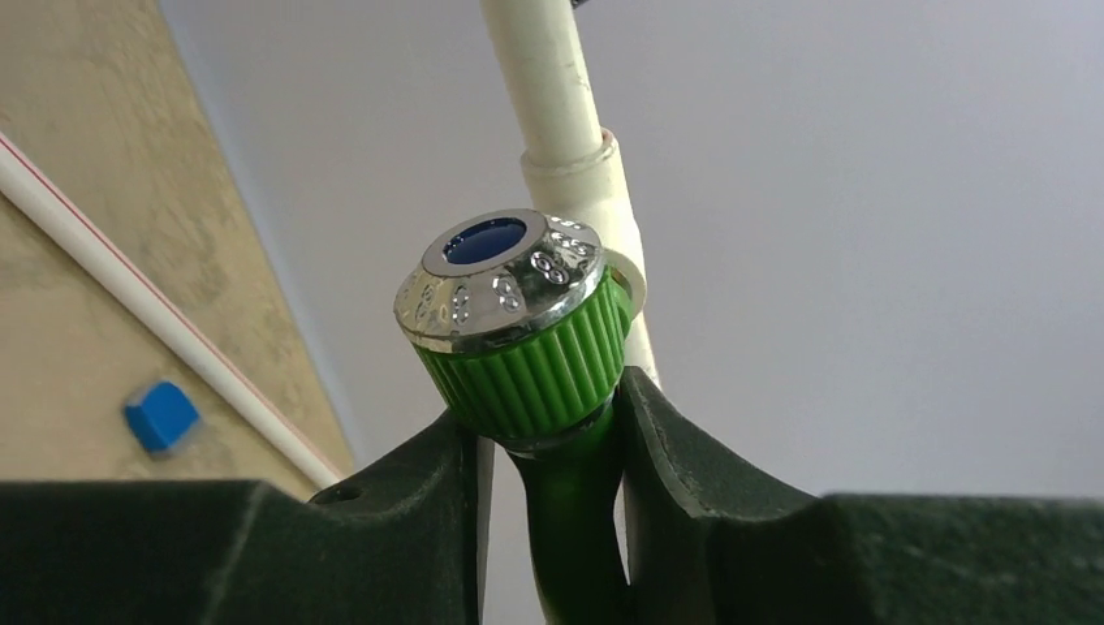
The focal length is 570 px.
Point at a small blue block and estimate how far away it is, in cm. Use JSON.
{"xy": [163, 416], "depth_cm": 42.7}
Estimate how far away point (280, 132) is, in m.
0.61
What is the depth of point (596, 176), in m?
0.18
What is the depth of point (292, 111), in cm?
60.7
